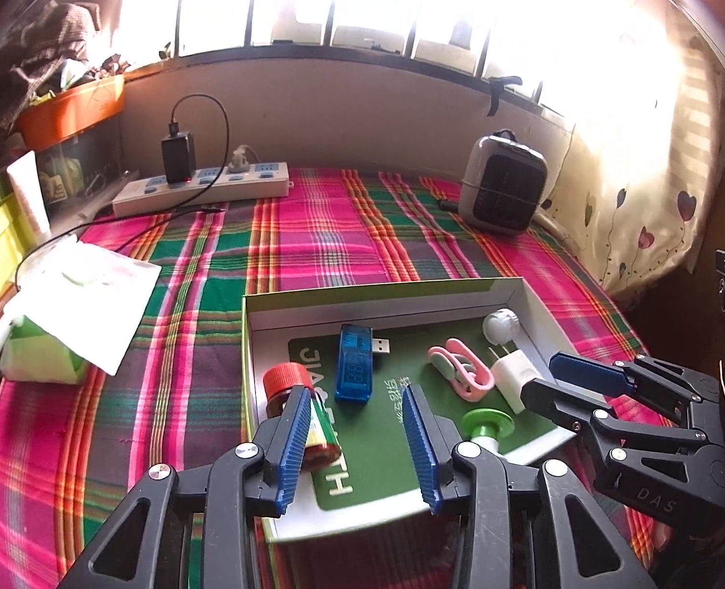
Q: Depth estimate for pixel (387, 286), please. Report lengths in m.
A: 0.214m.
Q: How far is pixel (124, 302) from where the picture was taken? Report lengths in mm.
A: 188mm.
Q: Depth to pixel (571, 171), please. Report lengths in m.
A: 0.484m.
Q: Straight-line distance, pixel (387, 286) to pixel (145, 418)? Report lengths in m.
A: 0.191m.
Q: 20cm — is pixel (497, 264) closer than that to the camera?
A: No.
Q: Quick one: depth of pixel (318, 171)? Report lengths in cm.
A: 46.0cm.
